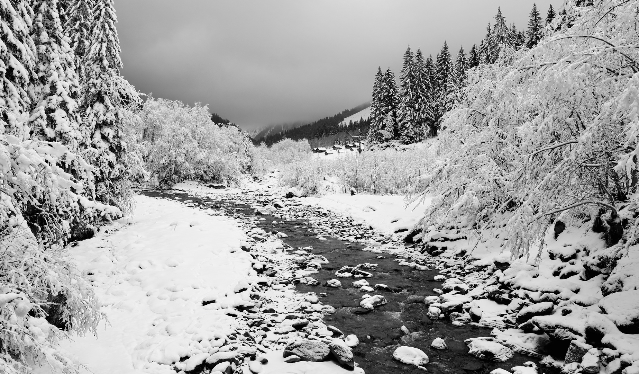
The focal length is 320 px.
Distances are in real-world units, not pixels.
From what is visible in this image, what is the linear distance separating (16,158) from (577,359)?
732 cm

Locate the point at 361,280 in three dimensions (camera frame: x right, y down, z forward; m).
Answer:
(1.12, 2.49, 8.40)

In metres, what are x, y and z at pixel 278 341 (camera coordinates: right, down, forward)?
(-0.71, 2.69, 5.49)

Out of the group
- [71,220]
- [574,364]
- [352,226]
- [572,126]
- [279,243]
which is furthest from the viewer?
[352,226]

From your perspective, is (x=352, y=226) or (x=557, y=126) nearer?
(x=557, y=126)

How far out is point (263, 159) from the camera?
48.1 metres

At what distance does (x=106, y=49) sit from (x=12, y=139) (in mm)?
11386

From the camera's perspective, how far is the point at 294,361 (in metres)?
4.91

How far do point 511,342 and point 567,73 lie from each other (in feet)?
14.0

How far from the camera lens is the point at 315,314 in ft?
21.5

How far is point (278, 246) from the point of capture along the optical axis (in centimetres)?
1131

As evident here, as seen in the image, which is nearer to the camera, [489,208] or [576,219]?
[576,219]

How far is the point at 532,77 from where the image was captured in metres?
5.30

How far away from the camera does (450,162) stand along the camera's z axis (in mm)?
10406

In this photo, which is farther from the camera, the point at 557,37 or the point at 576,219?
the point at 576,219

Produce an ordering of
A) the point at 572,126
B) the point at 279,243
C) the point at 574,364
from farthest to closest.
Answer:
the point at 279,243 > the point at 572,126 > the point at 574,364

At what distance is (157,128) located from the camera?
2973cm

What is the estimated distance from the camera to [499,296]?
22.1ft

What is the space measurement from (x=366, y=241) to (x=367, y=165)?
1038cm

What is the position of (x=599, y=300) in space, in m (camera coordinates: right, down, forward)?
(4.67, 1.90, 5.26)

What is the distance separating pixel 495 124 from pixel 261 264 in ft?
27.6

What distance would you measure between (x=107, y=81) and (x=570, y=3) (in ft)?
46.3

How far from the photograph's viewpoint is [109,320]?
586 cm
